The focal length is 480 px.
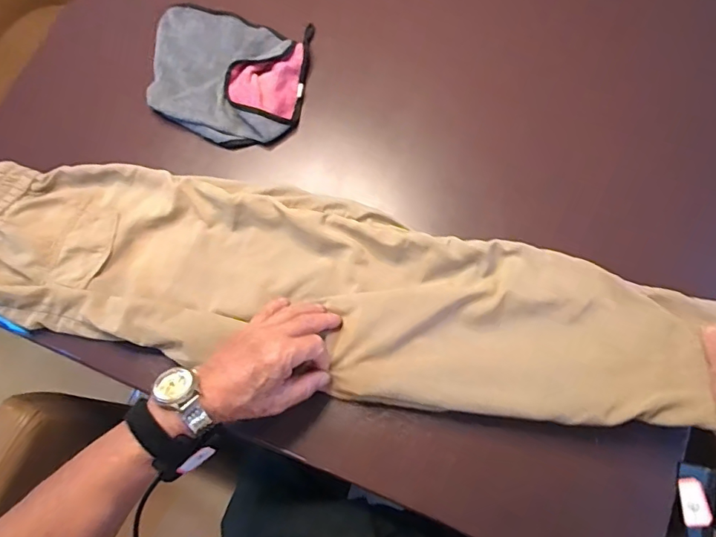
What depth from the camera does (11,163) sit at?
63.0cm

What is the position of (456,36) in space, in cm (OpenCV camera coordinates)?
(13.3, -30.8, 65.4)

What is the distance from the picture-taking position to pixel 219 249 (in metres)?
0.605

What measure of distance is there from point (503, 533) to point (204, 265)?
465mm

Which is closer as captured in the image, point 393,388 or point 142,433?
point 142,433

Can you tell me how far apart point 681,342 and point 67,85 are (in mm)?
935

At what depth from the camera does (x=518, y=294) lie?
0.531m

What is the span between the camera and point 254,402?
44.9cm

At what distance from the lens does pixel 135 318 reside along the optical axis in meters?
0.547

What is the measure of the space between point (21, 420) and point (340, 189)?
0.578 metres

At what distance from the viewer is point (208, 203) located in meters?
0.612

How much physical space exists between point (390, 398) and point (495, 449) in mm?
131

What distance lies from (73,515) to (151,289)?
268 millimetres

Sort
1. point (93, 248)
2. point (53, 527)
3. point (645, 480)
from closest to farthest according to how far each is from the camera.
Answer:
point (53, 527)
point (645, 480)
point (93, 248)

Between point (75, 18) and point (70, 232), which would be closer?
point (70, 232)

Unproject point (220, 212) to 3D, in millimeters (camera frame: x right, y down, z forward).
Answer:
(-171, -69, 612)

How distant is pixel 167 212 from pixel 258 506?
1.316 feet

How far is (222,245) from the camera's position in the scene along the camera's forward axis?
1.985 feet

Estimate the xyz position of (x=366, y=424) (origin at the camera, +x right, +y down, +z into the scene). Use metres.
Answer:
(0.010, 0.173, 0.515)

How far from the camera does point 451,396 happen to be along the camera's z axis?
50.3cm

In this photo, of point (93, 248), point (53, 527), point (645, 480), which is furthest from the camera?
point (93, 248)

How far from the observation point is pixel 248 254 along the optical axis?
2.023 feet

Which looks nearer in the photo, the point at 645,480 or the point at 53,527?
the point at 53,527
